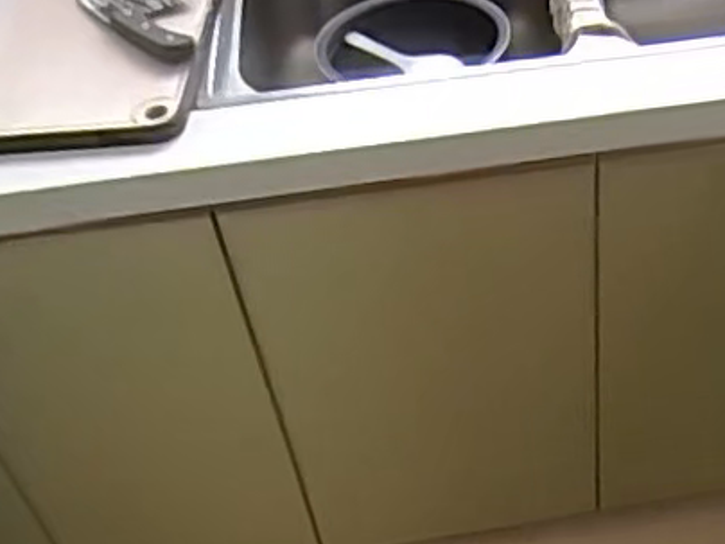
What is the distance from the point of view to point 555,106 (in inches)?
48.17

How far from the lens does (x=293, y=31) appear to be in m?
1.383

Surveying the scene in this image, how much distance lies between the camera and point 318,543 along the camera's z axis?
158.6 cm

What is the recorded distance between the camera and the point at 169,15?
1.167 metres

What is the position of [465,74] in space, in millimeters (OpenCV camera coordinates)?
(120, -229, 1237)

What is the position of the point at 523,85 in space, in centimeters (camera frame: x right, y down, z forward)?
(18.5, -21.5, 122.1)

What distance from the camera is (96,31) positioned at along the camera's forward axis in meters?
1.155

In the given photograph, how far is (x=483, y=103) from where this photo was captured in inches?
48.42

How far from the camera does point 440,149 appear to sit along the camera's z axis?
4.220ft

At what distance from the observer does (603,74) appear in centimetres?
119.2

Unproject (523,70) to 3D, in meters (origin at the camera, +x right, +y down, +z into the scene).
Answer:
(0.183, -0.230, 1.208)

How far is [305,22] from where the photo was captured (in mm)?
1389
